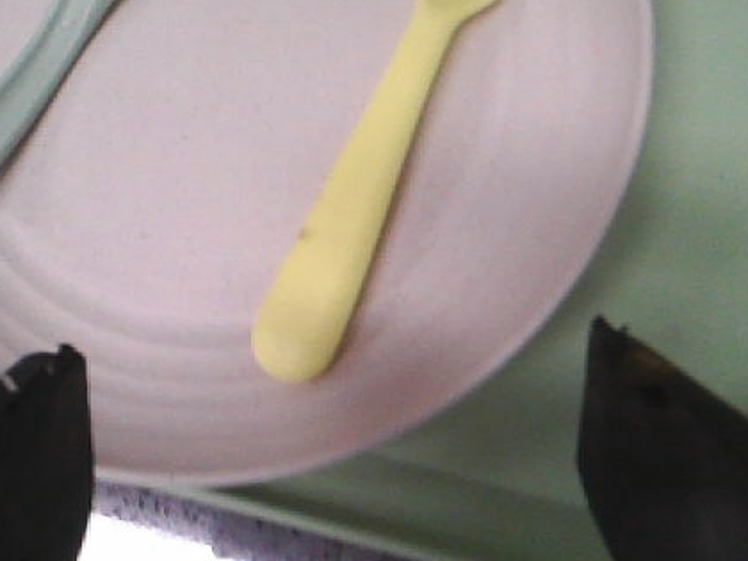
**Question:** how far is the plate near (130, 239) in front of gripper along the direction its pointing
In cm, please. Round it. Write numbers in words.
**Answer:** twelve centimetres

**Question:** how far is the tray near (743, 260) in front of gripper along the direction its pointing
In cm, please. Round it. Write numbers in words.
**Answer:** eleven centimetres

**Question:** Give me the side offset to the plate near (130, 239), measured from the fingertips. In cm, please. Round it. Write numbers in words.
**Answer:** left by five centimetres

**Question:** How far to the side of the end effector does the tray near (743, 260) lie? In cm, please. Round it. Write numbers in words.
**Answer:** right by eleven centimetres

